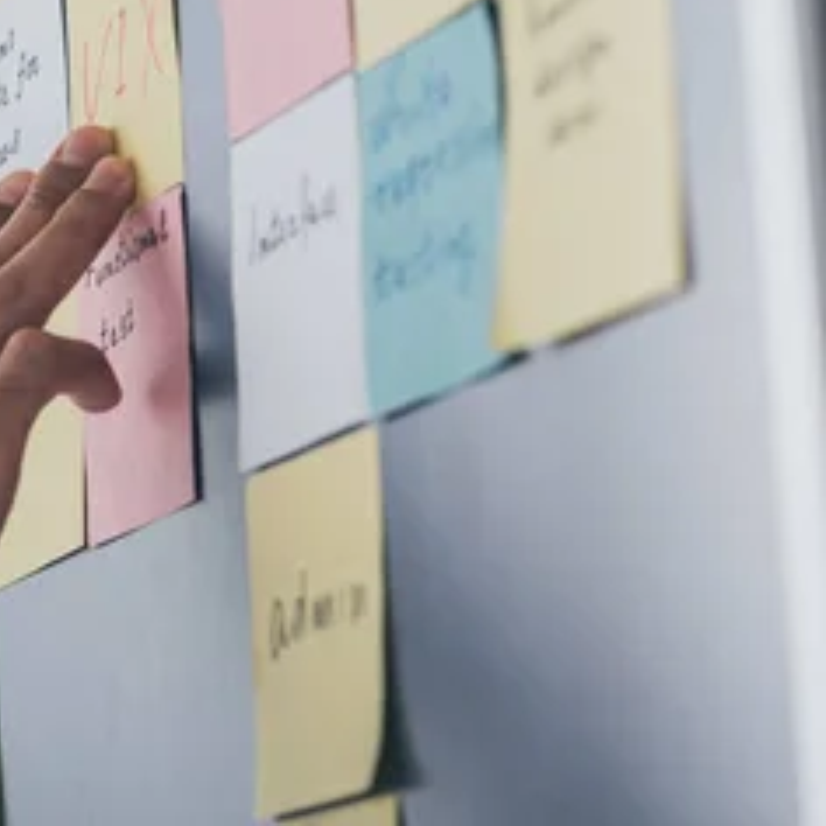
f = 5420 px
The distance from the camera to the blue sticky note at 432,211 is 106 cm.
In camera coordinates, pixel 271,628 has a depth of 112 cm.
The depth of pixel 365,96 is 109 cm.
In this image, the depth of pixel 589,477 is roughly 101 cm.
